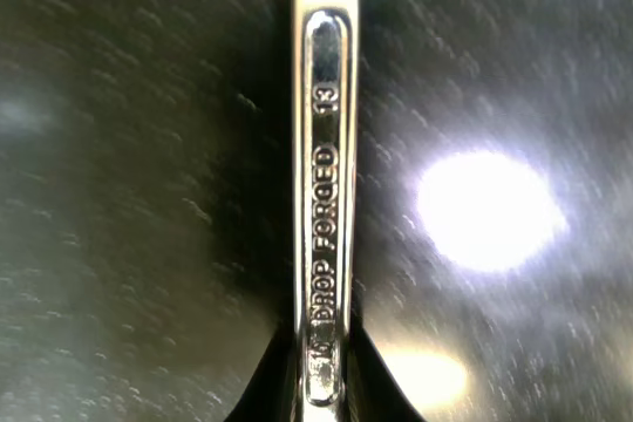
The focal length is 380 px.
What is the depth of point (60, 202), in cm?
8.4
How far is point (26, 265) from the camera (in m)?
0.091
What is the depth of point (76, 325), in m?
0.095
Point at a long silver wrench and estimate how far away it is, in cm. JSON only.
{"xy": [317, 253], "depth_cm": 8.3}
